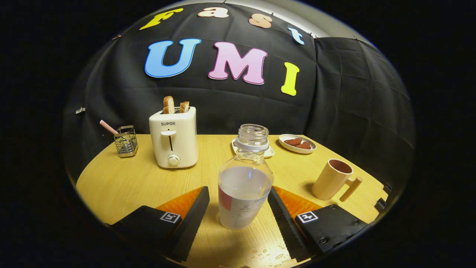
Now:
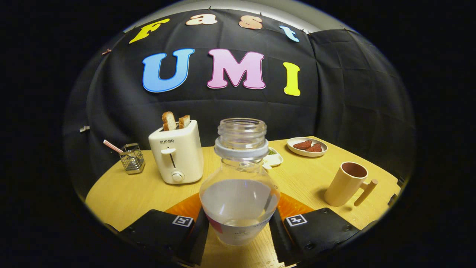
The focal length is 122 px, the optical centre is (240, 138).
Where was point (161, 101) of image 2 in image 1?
[160, 86]
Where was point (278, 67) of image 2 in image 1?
[279, 66]
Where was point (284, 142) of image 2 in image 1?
[276, 137]
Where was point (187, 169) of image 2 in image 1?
[183, 153]
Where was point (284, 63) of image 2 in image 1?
[285, 63]
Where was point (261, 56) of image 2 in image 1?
[265, 53]
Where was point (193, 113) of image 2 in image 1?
[191, 100]
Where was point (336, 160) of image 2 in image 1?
[324, 159]
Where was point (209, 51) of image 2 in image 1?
[215, 43]
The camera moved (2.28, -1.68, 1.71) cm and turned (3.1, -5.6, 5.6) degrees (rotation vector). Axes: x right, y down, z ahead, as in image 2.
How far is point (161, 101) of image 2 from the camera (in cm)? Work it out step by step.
Same point in image 1: (160, 86)
Lens distortion: too large to triangulate
Estimated depth ~ 50.5 cm
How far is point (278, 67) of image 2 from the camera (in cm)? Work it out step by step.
Same point in image 1: (279, 66)
Lens distortion: too large to triangulate
Estimated depth ~ 67.0 cm
